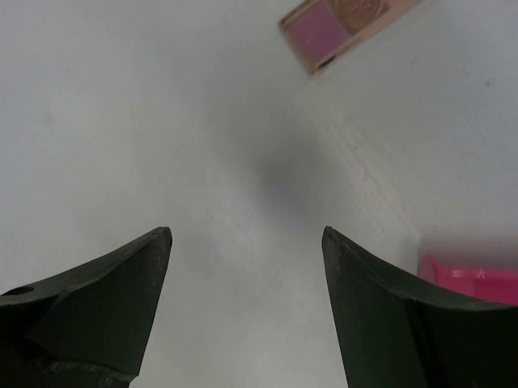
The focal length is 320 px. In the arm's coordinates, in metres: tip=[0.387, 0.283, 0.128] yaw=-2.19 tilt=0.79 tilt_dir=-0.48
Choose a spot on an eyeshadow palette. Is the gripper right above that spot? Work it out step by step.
Eyeshadow palette: at (320, 28)
Spot straight below the gripper: (269, 205)
Error right in the image ≈ 0.037 m
Error up in the image ≈ 0.129 m
Image right, in the arm's axes = (cos(yaw), sin(yaw)) = (cos(-2.19), sin(-2.19)) = (-0.580, -0.814)
Image up, in the arm's axes = (-sin(yaw), cos(yaw)) = (0.814, -0.580)
Move = error right × image right + error up × image up = 0.037 × (-0.580, -0.814) + 0.129 × (0.814, -0.580) = (0.084, -0.105) m
Goal = tip + move = (0.387, 0.283) + (0.084, -0.105) = (0.471, 0.178) m
Length of the move = √(0.084² + (-0.105)²) = 0.134 m
Lined up (within 0.02 m)? 0.134 ≥ 0.02, so no
